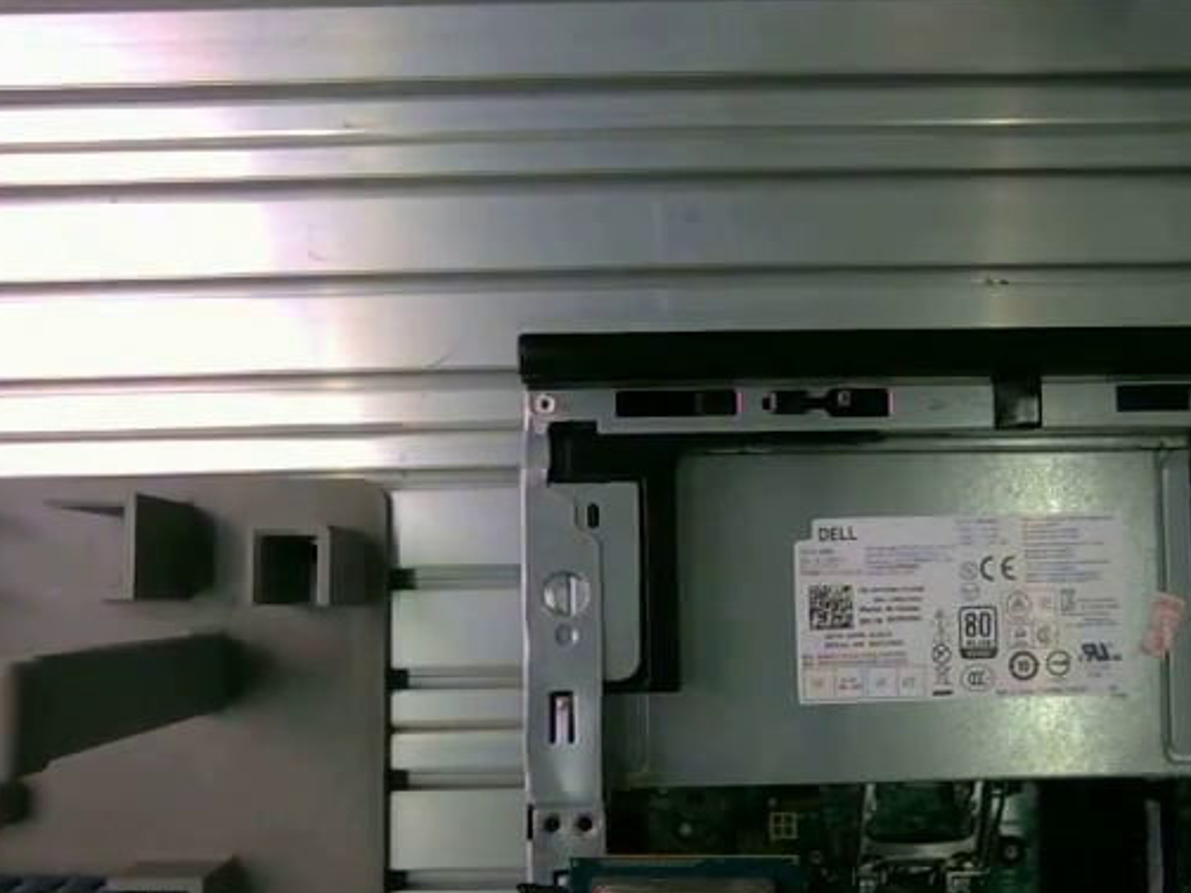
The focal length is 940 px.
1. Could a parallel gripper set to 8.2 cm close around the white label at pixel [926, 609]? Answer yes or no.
Yes.
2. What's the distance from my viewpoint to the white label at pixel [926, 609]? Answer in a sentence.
The distance between the lens and the white label at pixel [926, 609] is 21.6 cm.
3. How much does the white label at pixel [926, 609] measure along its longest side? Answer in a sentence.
Taking its longest dimension, the white label at pixel [926, 609] measures about 7.7 cm.
